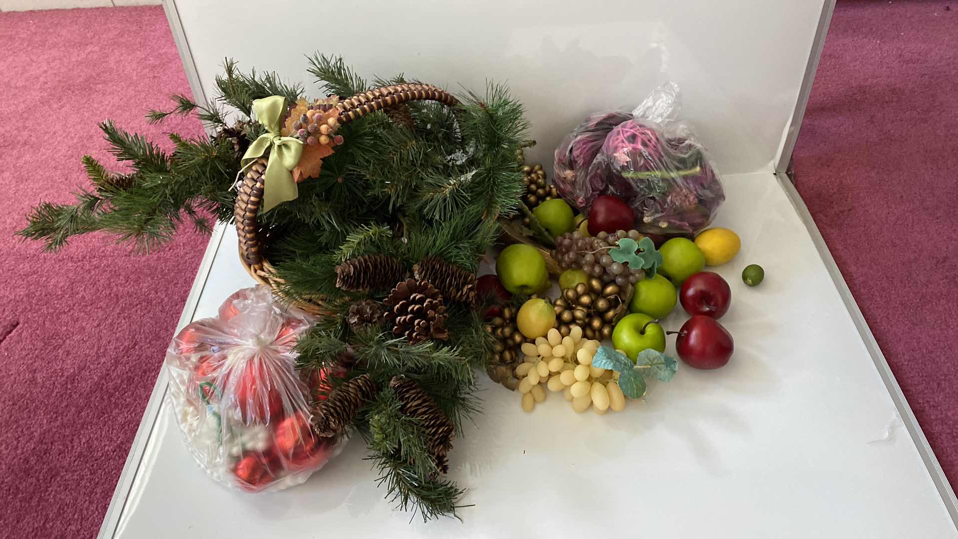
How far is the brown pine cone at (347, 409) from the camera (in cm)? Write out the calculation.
Edges: (313, 430), (374, 381)
Real size ≈ 7.6 cm
Size in pixels = √((374 − 313)² + (430 − 381)²) = 78 px
Focal length ≈ 630 px
Distance from the camera = focal length × real size / size in pixels = 630 × 7.6 / 78 = 61.4 cm
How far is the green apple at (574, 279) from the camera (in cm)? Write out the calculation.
Edges: (558, 281), (587, 274)
Real size ≈ 3.7 cm
Size in pixels = √((587 − 558)² + (281 − 274)²) = 30 px
Distance from the camera = focal length × real size / size in pixels = 630 × 3.7 / 30 = 77.7 cm
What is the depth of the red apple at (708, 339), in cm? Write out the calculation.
Edges: (675, 342), (733, 342)
Real size ≈ 6.7 cm
Size in pixels = 733 − 675 = 58 px
Distance from the camera = focal length × real size / size in pixels = 630 × 6.7 / 58 = 72.8 cm
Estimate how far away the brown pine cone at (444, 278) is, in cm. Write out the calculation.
Edges: (413, 265), (476, 294)
Real size ≈ 7.3 cm
Size in pixels = √((476 − 413)² + (294 − 265)²) = 69 px
Distance from the camera = focal length × real size / size in pixels = 630 × 7.3 / 69 = 66.7 cm
